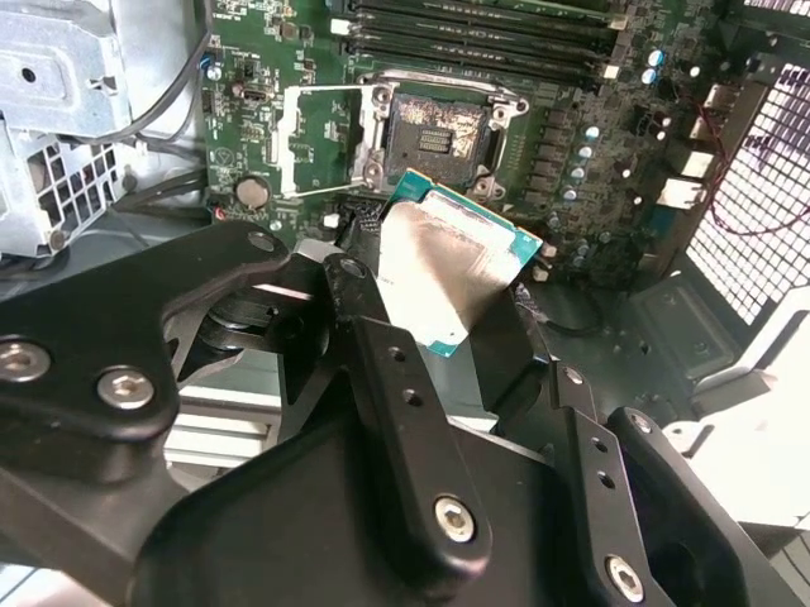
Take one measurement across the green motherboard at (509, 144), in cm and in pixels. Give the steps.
True size ≈ 29.4 cm
Opposite edges: (208, 144), (694, 144)
Apparent size = 694 − 208 = 486 px
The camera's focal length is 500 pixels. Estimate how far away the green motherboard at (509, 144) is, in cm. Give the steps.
Depth = focal length × true size ÷ apparent size = 500 × 29.4 ÷ 486 = 30.2 cm
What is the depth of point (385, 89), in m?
0.289
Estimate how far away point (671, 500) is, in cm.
9.6
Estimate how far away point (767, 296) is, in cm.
24.3
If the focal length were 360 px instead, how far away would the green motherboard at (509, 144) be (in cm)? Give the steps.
Depth = focal length × true size ÷ apparent size = 360 × 29.4 ÷ 486 = 21.8 cm
